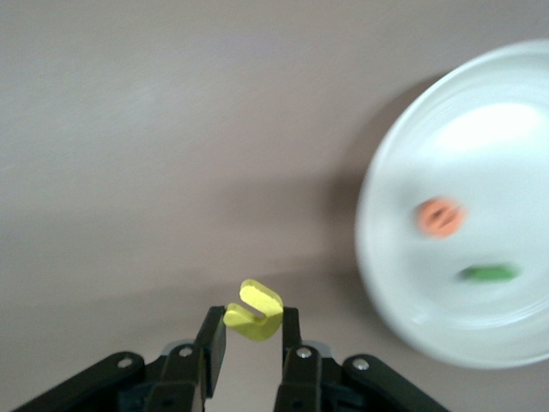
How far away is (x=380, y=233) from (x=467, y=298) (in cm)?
8.4

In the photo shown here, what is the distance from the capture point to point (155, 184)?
21.3cm

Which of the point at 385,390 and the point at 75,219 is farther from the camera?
the point at 75,219

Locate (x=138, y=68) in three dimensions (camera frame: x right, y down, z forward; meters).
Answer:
(-0.084, -0.085, 0.200)

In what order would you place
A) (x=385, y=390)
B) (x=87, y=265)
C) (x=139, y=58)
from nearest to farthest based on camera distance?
(x=385, y=390) → (x=139, y=58) → (x=87, y=265)

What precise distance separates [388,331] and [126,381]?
0.188 metres

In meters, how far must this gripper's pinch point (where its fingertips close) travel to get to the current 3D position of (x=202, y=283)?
0.074

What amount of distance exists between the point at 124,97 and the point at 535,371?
0.347m

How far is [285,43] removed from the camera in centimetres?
20.1

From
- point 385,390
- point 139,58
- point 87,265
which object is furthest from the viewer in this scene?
point 87,265

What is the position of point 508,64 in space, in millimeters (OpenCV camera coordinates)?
(133, -82, 188)

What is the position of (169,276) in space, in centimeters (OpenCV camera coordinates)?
(-7.3, 4.7, 22.4)

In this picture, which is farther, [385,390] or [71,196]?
[71,196]

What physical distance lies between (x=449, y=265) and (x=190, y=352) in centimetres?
18.3

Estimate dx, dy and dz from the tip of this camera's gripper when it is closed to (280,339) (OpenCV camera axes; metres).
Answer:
(0.013, 0.034, 0.072)

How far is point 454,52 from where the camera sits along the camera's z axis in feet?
0.674

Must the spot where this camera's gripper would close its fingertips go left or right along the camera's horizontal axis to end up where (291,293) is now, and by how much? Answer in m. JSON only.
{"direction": "right", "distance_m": 0.021}

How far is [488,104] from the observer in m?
0.204

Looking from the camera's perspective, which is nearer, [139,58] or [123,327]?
[139,58]

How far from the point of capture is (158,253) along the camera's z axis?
221 mm

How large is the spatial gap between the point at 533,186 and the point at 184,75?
23.7cm

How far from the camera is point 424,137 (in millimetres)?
206

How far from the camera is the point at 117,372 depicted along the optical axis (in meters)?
0.104

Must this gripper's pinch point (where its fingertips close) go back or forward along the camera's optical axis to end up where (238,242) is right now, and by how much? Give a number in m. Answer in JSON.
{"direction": "forward", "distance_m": 0.058}

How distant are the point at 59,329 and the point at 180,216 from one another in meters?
0.118

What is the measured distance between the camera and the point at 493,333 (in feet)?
0.748

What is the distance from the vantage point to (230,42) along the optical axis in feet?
0.655
